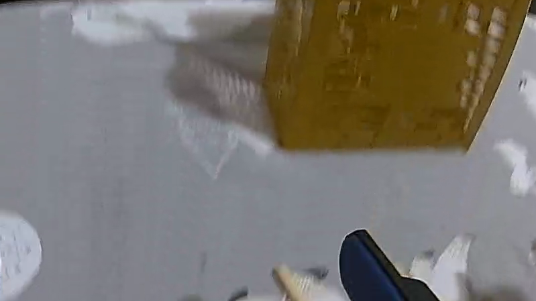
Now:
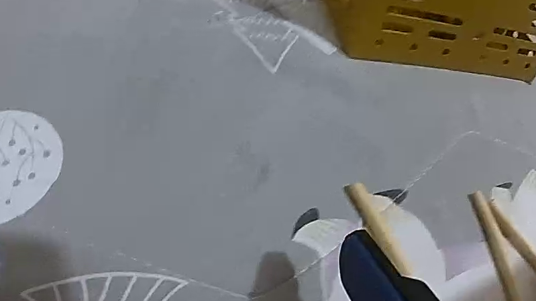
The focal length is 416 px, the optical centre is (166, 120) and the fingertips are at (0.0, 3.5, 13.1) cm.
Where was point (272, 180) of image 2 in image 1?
[210, 266]
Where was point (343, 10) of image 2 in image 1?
[281, 107]
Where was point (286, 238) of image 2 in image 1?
out of view
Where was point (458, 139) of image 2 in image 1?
[381, 218]
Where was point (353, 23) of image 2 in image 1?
[288, 120]
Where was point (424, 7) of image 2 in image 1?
[352, 101]
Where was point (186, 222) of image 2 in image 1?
out of view
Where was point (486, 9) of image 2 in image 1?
[412, 94]
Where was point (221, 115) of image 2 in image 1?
[169, 216]
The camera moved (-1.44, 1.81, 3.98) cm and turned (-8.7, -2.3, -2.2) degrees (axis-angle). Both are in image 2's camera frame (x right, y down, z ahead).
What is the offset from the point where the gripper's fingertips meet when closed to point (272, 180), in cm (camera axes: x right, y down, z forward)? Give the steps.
In image 1: (210, 266)
Lens distortion: small
Corrected for the turn = (210, 266) rotated by (8.7, 2.3, 2.2) degrees = (221, 200)
Shift in x = 221 − 272 = -51 px
Pixels from centre = 221 − 166 = 55 px
Depth = (focal length × move right − pixels from centre × move ahead) / shift = (416 × (-1.44) − 55 × 3.98) / (-51) = (-599.04 − 218.9) / (-51) = -817.94 / (-51) = 16.0 cm
Right of the camera ≈ 4.2 cm
Down from the camera ≈ 2.4 cm
From the fingertips = (right, down, depth) − fingertips = (4.2, 2.4, 16.0) − (0.0, 3.5, 13.1) = (4.2, -1.1, 2.9) cm
Between the fingers? no
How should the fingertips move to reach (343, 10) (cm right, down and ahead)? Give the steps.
In image 1: (281, 107)
Lens distortion: too large to triangulate
Depth by eye ≈ 20.4 cm
Right of the camera ≈ 9.6 cm
Down from the camera ≈ -6.0 cm
From the fingertips = (right, down, depth) − fingertips = (9.6, -6.0, 20.4) − (0.0, 3.5, 13.1) = (9.6, -9.5, 7.3) cm
Between the fingers? no
